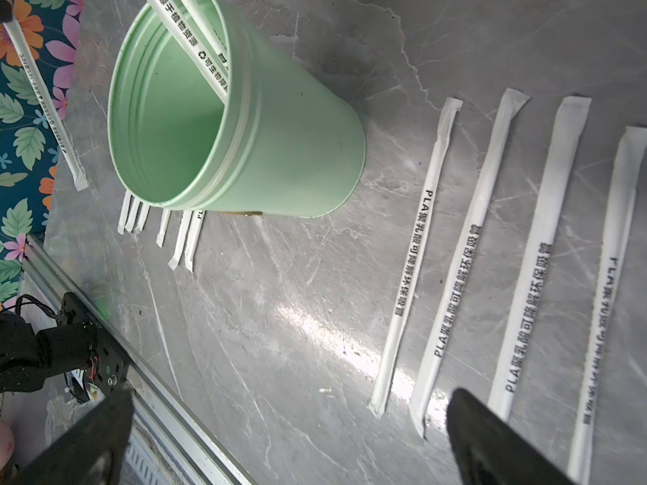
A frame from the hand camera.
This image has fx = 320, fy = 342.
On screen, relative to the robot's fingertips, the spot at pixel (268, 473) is lower.
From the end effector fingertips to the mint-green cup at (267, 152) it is 4.4 inches.
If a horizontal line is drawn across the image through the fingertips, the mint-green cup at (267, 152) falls above it.
